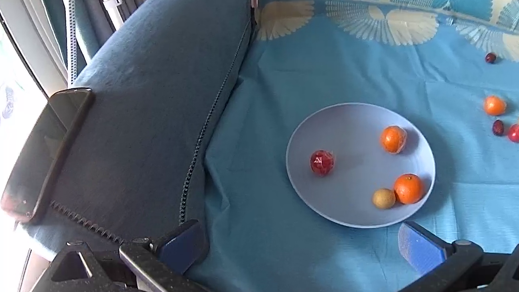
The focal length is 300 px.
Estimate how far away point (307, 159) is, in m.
0.397
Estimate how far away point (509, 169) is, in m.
0.384
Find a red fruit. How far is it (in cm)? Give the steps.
Location: (322, 163)
Edges: (322, 150), (322, 176)
Size in the image = 176 − 150 = 26 px
Real size ≈ 3.3 cm
Depth = focal length × real size / size in the image = 300 × 3.3 / 26 = 38.1 cm
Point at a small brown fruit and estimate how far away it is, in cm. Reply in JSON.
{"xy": [383, 198], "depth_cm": 34.8}
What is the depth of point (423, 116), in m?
0.461
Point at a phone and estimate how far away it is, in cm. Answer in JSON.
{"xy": [47, 160], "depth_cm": 21.0}
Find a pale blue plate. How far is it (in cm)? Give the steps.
Location: (344, 132)
Edges: (285, 165), (436, 165)
Size in the image = 436 − 285 = 151 px
Real size ≈ 20.0 cm
Depth = focal length × real size / size in the image = 300 × 20.0 / 151 = 39.7 cm
